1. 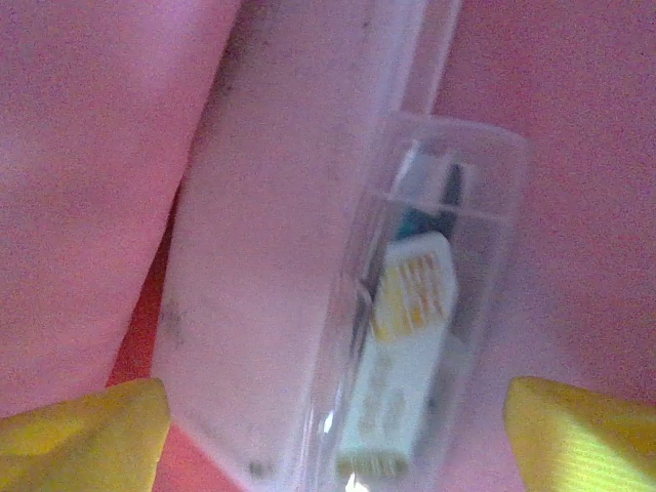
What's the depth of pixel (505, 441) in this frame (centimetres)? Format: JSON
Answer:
{"value_cm": 10.1}
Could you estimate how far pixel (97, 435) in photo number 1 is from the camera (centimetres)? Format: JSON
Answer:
{"value_cm": 6.8}
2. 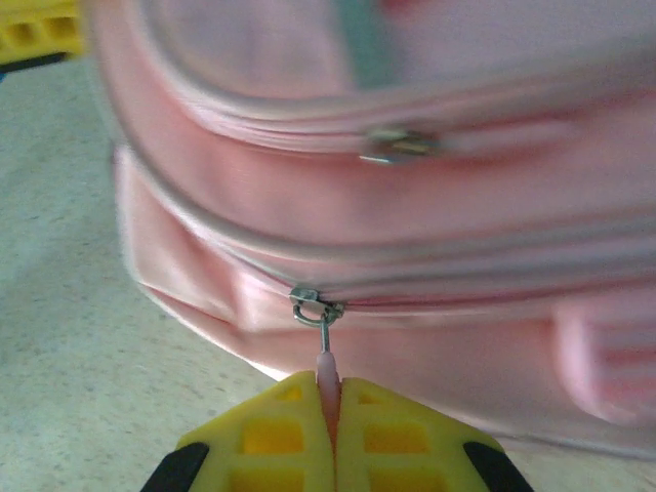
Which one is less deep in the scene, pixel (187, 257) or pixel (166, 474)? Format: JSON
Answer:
{"value": "pixel (166, 474)"}
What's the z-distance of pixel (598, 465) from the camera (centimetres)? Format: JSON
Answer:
{"value_cm": 15.7}
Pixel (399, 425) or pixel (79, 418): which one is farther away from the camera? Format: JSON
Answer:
{"value": "pixel (79, 418)"}
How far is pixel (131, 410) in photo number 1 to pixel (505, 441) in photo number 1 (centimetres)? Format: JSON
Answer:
{"value_cm": 8.8}
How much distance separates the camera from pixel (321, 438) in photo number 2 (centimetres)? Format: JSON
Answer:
{"value_cm": 6.5}
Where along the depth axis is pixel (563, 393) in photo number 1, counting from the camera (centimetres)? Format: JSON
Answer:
{"value_cm": 7.9}
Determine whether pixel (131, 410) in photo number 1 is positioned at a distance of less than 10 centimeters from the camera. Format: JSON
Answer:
{"value": true}
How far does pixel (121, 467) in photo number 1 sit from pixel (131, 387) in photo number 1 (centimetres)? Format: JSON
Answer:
{"value_cm": 1.5}
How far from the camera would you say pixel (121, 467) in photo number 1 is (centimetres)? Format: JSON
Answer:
{"value_cm": 7.5}
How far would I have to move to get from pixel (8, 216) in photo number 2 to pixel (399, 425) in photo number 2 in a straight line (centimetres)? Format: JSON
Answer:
{"value_cm": 43.1}
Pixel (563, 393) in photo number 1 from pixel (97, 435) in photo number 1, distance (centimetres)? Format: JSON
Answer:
{"value_cm": 8.7}
